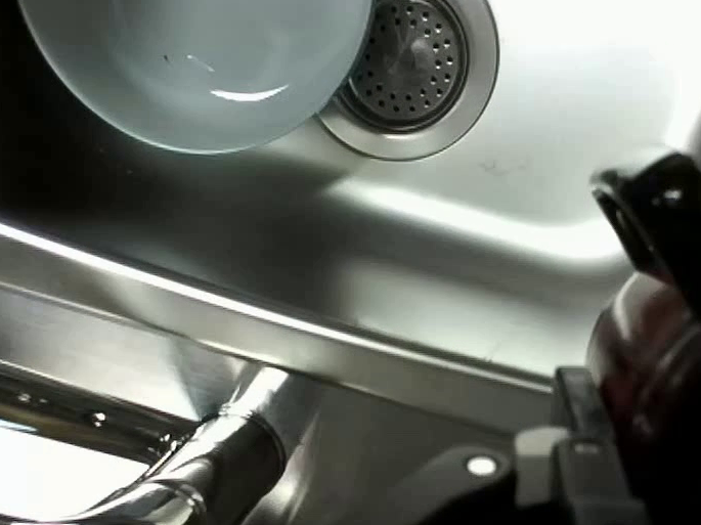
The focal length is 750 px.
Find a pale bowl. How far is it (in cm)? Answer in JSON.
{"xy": [207, 61], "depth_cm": 43.0}
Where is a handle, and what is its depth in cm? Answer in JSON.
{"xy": [683, 230], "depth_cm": 13.5}
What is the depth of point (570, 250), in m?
0.453
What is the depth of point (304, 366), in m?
0.326
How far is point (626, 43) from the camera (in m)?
0.418
